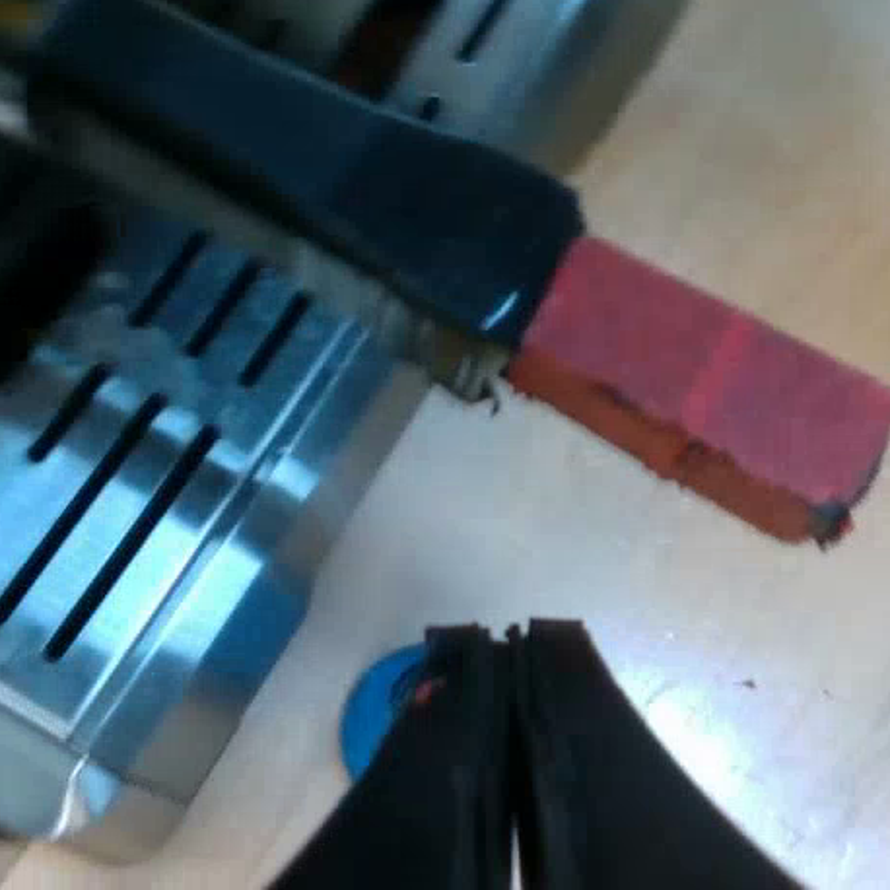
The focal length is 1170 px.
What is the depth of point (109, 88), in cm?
14.8
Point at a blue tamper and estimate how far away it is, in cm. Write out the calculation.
Position in the image: (376, 708)
Edge pixels: (342, 757), (413, 643)
Span in pixels = sqrt((413 - 342)^2 + (757 - 643)^2) = 134 px
Actual span: about 3.5 cm
Distance from the camera = focal length * actual span / span in pixels = 1170 * 3.5 / 134 = 30.6 cm
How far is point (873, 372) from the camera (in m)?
0.361
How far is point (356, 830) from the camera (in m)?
0.080
